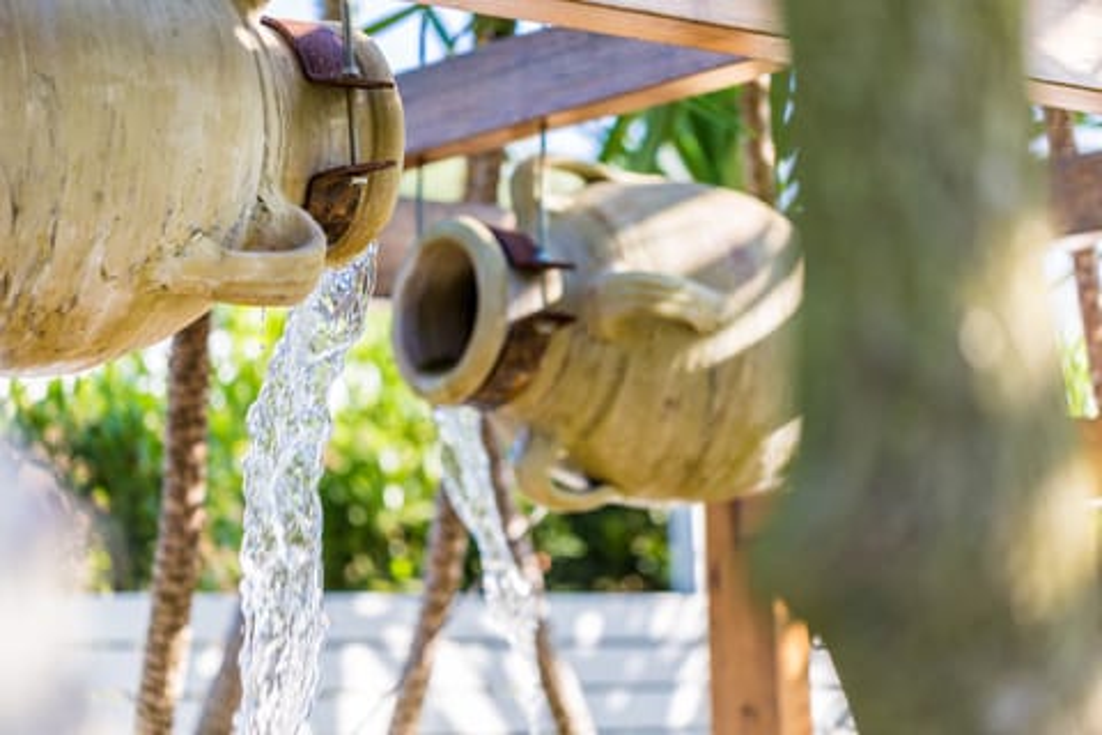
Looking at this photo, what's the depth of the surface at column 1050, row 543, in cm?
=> Close to 200.3 cm.
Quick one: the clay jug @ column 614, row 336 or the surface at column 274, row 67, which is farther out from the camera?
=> It would be the clay jug @ column 614, row 336.
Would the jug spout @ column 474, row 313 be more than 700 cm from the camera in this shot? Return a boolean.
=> false
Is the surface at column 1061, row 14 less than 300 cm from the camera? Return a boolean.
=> false
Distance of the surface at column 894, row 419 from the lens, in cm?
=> Close to 198.3 cm.
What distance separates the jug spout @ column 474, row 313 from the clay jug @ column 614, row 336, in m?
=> Just about 0.355 m.
